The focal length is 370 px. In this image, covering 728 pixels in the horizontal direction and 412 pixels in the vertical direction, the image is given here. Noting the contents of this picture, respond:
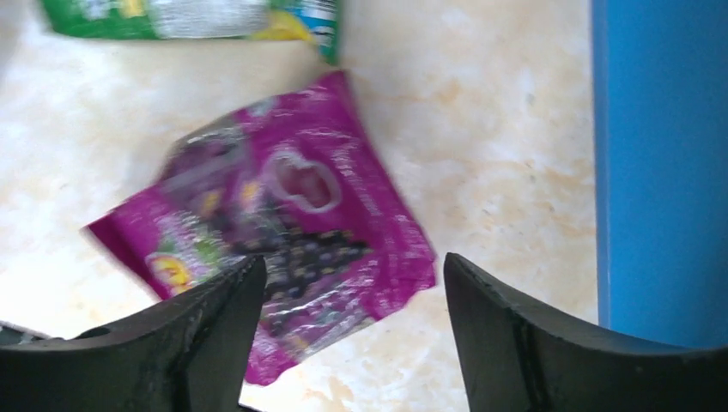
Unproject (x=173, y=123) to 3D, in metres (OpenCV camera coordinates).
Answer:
(-0.118, -0.053, 0.228)

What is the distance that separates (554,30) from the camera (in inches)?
9.49

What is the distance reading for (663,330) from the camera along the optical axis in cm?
30.3

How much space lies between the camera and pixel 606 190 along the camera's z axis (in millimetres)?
267

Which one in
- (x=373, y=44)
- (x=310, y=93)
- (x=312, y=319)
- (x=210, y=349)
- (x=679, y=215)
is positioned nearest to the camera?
(x=210, y=349)

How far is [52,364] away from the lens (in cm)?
4.5

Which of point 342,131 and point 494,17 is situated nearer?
point 342,131

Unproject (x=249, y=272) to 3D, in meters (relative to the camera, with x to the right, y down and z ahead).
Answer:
(-0.037, 0.021, 0.121)

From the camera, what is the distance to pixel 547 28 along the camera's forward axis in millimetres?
240

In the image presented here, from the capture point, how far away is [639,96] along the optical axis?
0.25 m

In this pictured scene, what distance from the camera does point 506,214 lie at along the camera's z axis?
0.892ft

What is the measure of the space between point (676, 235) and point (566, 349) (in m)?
0.30

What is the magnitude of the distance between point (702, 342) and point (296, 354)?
1.119 ft

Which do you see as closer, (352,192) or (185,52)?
(352,192)

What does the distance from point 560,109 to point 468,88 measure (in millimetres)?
69

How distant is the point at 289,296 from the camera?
0.20 meters

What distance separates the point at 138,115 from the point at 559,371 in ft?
0.82

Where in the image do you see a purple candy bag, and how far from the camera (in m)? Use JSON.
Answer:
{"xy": [292, 214], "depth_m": 0.187}
